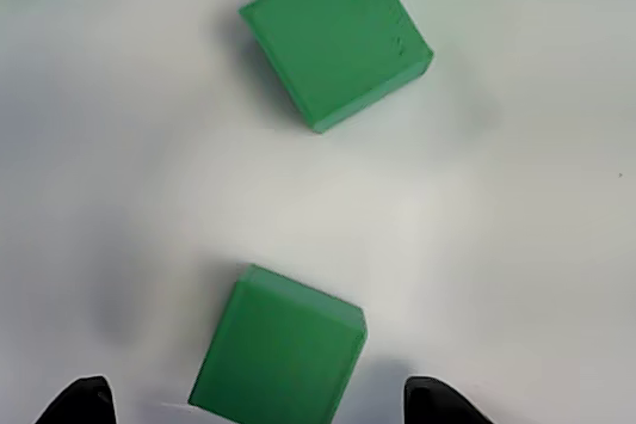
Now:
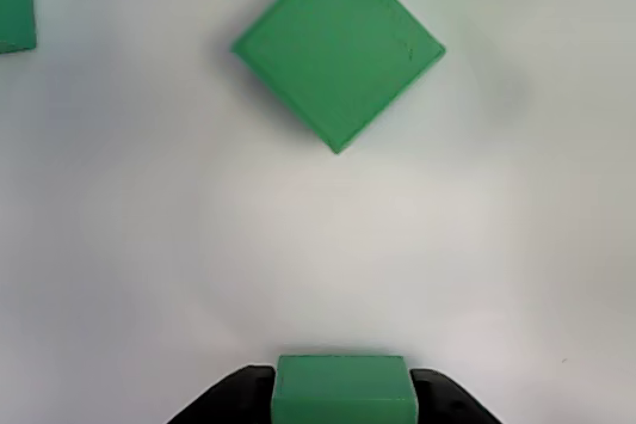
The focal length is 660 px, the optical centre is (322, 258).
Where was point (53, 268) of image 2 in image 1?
[26, 192]
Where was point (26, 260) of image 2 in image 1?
[3, 181]
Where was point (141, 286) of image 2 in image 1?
[102, 225]
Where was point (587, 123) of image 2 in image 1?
[539, 165]
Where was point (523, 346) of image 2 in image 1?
[441, 356]
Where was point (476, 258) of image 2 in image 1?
[413, 264]
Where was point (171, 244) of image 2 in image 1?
[139, 192]
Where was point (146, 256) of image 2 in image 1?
[114, 199]
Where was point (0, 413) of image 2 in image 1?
out of view
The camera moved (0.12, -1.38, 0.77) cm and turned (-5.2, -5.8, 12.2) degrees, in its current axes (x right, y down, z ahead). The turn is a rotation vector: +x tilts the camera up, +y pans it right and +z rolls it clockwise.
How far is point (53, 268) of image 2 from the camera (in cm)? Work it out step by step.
Same point in image 1: (26, 192)
Lens distortion: too large to triangulate
Depth ≈ 11.1 cm
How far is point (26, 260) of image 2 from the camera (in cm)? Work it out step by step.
Same point in image 1: (3, 181)
Lens distortion: too large to triangulate
Depth ≈ 11.1 cm
